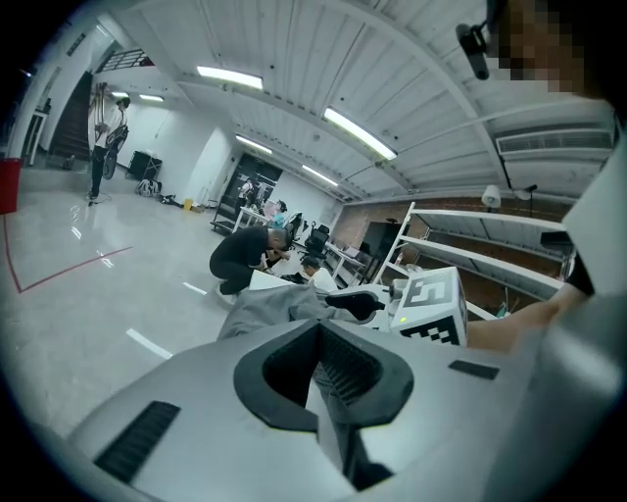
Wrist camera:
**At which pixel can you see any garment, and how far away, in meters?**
(270, 304), 0.3 m

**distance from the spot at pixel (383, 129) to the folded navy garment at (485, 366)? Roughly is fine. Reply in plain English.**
There isn't a folded navy garment in this view.

